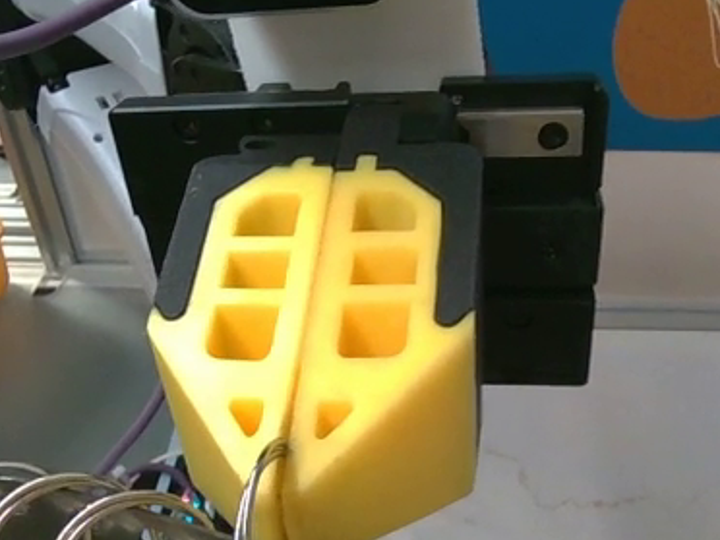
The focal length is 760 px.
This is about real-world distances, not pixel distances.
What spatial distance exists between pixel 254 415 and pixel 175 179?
0.237 feet

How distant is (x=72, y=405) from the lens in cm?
61.9

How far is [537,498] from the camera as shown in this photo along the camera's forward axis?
1.763 feet

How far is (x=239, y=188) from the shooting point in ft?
0.438

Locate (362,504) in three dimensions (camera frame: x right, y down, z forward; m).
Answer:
(0.000, 0.032, 0.103)

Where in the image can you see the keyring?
[248, 500]

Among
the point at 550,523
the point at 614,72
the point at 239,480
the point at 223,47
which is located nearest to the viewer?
the point at 239,480

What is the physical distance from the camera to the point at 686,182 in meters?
0.717

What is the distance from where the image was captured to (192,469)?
0.118 meters

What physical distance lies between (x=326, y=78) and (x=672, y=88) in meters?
0.578

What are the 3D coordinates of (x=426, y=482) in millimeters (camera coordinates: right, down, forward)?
(10, 32, 111)

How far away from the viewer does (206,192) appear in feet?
0.441

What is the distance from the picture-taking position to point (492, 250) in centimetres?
16.1

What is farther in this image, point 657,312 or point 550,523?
point 657,312

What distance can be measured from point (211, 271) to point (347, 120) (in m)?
0.042

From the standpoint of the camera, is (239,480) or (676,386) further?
(676,386)

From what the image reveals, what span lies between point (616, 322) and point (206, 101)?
0.639 m

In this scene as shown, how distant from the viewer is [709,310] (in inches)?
30.02
